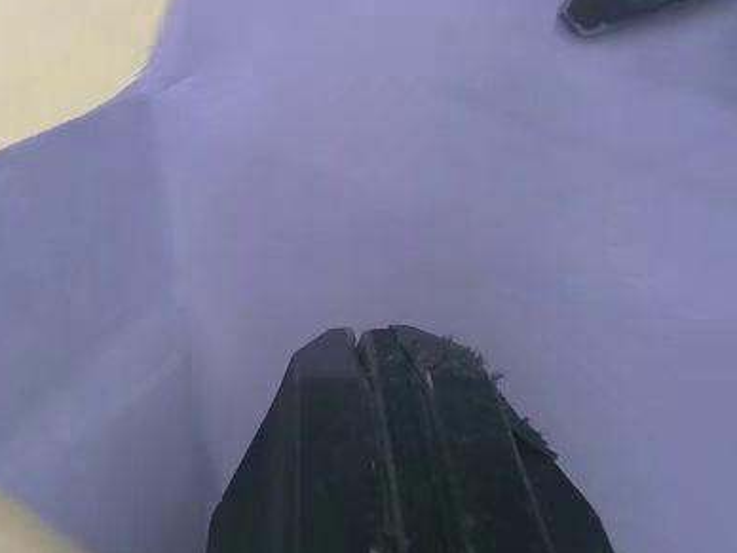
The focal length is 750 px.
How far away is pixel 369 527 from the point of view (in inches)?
2.28

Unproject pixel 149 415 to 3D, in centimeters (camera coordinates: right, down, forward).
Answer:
(-2.6, 1.7, 8.8)

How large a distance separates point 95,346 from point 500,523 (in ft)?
0.184

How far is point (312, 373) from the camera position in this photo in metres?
0.074

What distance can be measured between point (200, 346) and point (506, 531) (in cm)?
4.9

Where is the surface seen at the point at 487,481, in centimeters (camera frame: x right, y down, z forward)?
(1.0, 1.7, 6.2)

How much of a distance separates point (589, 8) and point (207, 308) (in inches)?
2.97

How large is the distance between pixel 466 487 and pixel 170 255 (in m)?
0.057

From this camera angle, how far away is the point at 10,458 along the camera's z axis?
0.273ft

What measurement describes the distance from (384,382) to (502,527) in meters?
0.018

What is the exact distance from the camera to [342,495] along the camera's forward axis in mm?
60

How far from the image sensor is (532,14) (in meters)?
0.126

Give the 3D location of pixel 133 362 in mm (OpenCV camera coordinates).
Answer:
(-29, 11, 92)

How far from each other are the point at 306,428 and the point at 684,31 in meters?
0.094

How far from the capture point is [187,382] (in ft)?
0.298

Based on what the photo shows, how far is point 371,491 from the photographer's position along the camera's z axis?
0.061 meters

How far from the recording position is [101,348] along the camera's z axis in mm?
92

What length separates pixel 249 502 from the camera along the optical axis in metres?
0.062
